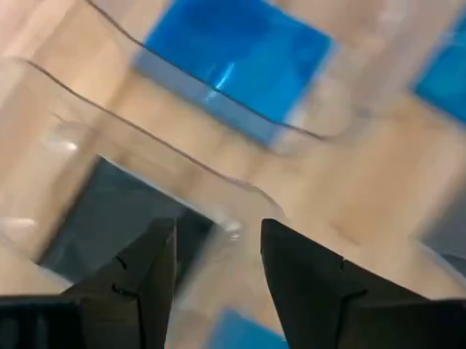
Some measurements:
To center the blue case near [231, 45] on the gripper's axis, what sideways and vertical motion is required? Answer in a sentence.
The end effector points straight at the blue case near [231, 45] after shifting 32 millimetres right and 75 millimetres up.
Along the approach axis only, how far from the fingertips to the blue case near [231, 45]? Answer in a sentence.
The fingertips would draw level with the blue case near [231, 45] after a forward move of 272 millimetres.
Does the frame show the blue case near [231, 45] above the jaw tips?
Yes.
